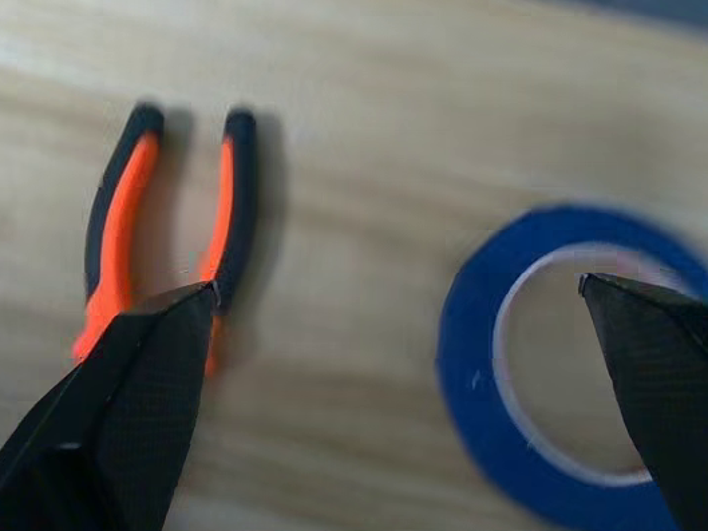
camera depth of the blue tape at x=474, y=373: 17.1 cm.
